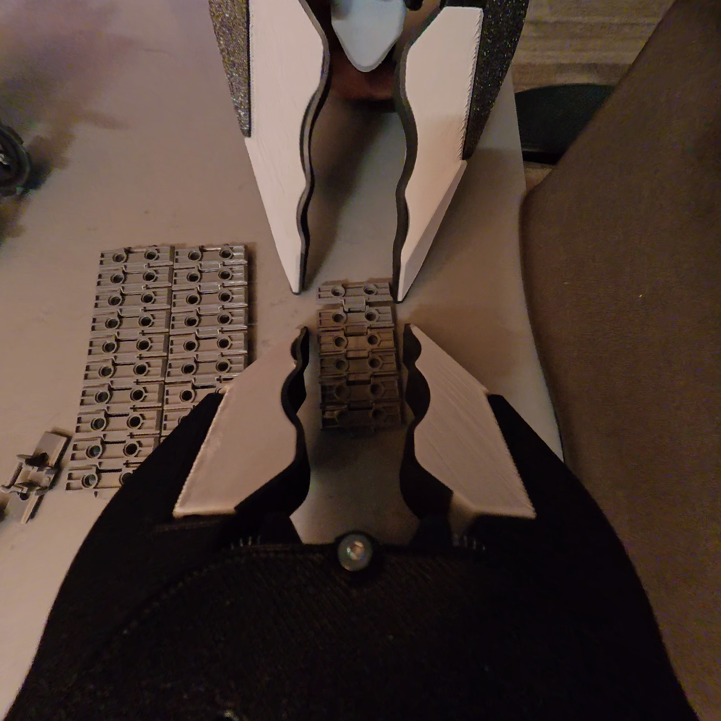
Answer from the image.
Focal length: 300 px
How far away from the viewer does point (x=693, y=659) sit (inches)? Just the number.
4.3
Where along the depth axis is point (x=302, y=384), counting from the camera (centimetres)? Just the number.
10.2
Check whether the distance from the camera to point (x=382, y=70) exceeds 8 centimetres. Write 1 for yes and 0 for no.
1
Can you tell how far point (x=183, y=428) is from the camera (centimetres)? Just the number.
8.1
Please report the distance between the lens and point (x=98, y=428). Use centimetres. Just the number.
13.9
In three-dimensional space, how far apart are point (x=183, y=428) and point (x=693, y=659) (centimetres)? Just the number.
19.2
